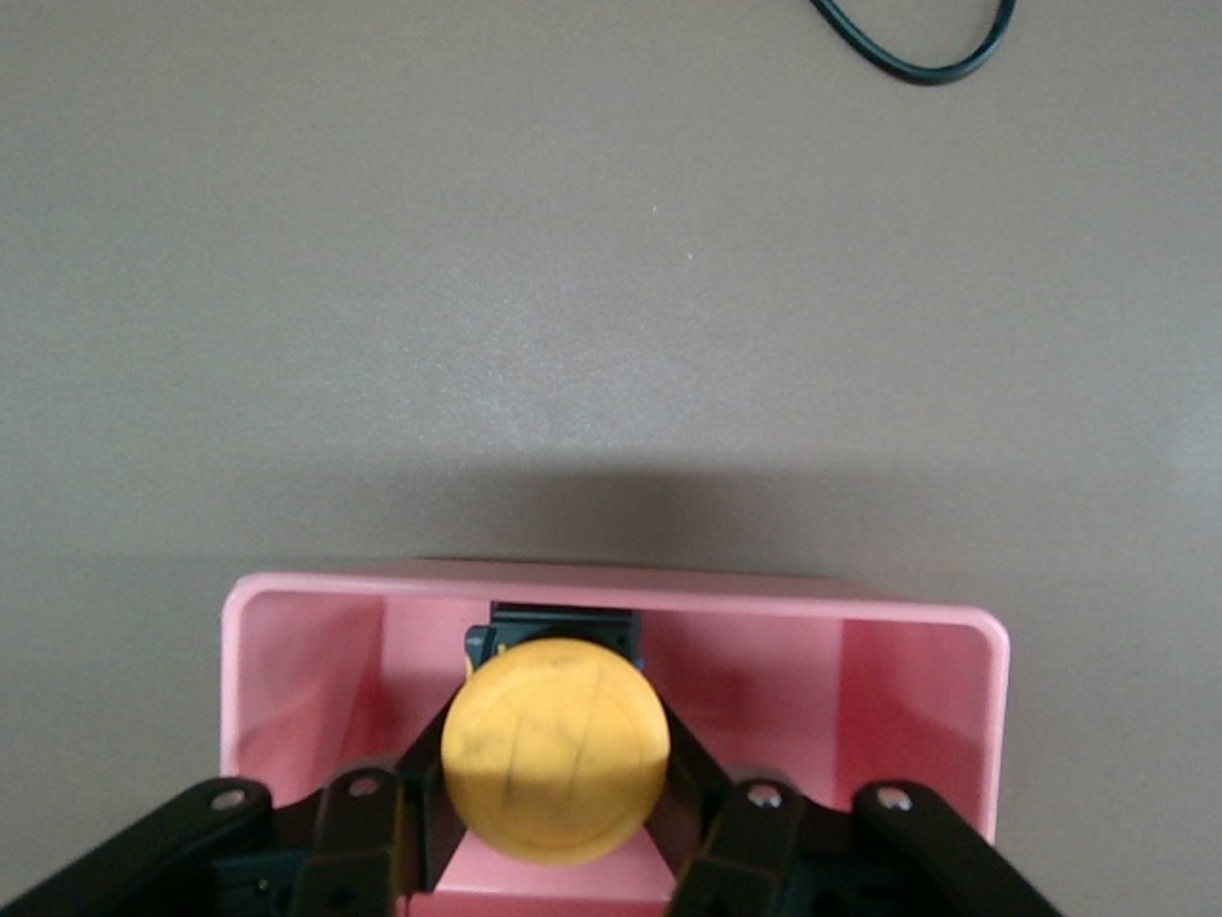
Is the yellow button wider than 8 cm in width?
No
When the yellow button is moved to the pink bin seen at 837,686, does it go right or left in the photo?
Right
When the pink bin seen at 837,686 is the comparison point, does the yellow button sit closer to the camera or farther from it?
Closer
